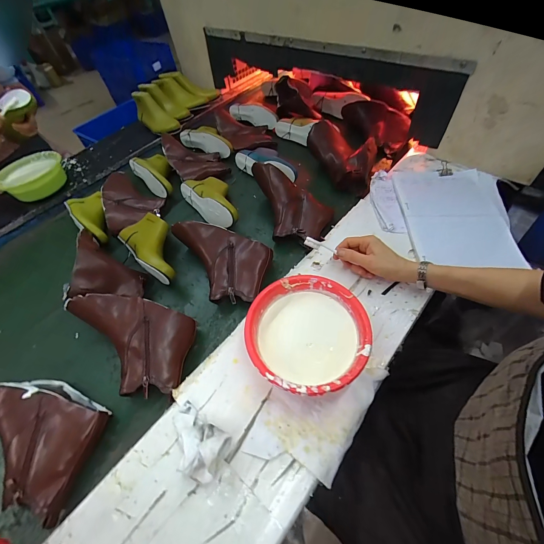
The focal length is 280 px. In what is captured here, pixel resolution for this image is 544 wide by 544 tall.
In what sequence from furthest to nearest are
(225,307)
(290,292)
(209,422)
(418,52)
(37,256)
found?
(37,256)
(418,52)
(225,307)
(290,292)
(209,422)

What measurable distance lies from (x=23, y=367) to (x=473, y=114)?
1123 mm

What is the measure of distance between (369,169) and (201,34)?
33.48 inches

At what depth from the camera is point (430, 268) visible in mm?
489

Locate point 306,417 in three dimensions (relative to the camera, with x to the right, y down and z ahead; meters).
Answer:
(0.052, 0.221, 0.433)

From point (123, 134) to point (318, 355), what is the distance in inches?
38.64

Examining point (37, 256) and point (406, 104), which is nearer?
point (37, 256)

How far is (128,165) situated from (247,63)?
621 millimetres

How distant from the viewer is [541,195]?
2.455 ft

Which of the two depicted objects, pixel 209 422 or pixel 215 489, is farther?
pixel 209 422

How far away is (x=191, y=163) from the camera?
85.0 cm

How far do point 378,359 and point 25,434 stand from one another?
587mm

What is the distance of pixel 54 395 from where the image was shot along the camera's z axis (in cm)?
48.2

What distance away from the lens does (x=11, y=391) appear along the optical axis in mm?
468

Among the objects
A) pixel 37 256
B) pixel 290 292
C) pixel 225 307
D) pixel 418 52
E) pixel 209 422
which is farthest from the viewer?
pixel 37 256

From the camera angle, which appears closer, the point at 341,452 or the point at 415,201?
the point at 341,452

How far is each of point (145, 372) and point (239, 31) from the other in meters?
1.07

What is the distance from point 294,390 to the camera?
0.39m

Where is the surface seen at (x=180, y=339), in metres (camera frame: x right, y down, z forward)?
(-0.166, 0.122, 0.507)

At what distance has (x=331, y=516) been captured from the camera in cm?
44.4

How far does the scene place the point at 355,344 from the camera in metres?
0.45

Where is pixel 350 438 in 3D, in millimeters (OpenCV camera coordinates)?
(115, 245, 424)

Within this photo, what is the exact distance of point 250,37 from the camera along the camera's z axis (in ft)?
3.01
